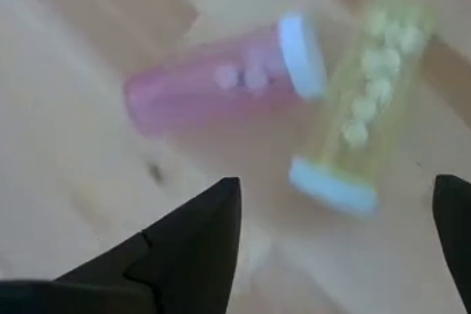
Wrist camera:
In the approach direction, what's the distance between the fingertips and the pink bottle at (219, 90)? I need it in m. 0.050 m
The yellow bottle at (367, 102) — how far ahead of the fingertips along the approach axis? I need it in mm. 38 mm
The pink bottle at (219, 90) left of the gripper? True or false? True
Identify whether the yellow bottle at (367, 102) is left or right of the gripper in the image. Right
